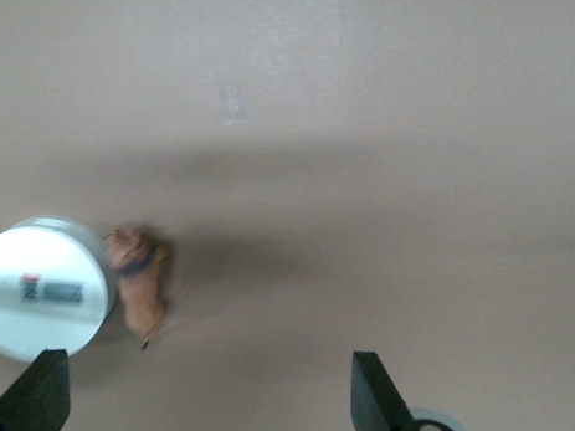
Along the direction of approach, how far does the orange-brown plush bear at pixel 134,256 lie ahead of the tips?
Approximately 193 mm.
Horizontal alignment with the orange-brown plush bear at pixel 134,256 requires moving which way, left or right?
I'm going with left.
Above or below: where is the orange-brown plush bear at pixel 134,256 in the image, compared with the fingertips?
The orange-brown plush bear at pixel 134,256 appears above the fingertips in the image.
